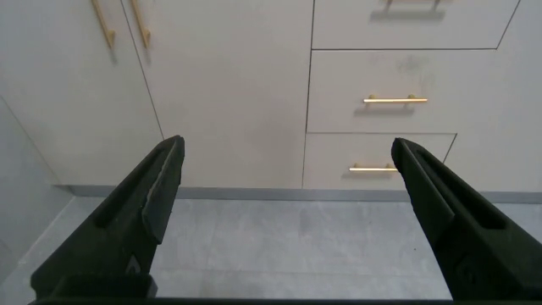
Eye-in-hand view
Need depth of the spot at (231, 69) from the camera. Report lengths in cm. That's 61.0 cm.
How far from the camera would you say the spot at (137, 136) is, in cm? The spot at (137, 136) sits about 74.5 cm away.
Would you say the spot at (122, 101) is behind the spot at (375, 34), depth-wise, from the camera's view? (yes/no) yes
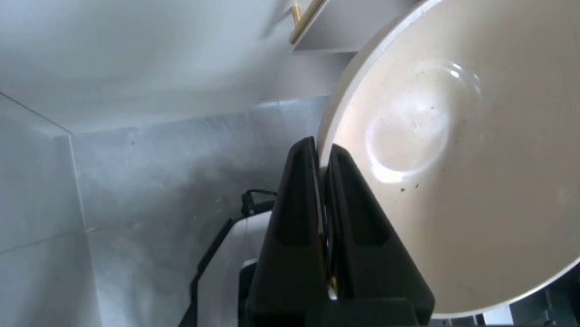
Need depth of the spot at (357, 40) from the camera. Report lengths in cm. That's 56.1 cm.
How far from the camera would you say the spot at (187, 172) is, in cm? The spot at (187, 172) sits about 83.5 cm away.
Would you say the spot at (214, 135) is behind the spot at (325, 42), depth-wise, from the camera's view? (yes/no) yes
